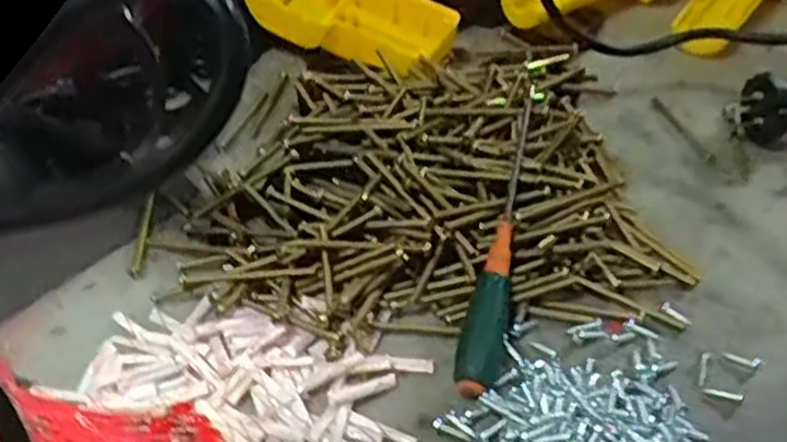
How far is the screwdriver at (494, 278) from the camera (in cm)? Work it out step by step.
Opposite edges: (530, 87), (471, 399)
Physical size across the line of sight ≈ 13.2 cm
Size in pixels = sqrt((530 - 471)^2 + (399 - 87)^2) = 318 px
Focal length ≈ 800 px
Distance = focal length * physical size / size in pixels = 800 * 13.2 / 318 = 33.2 cm
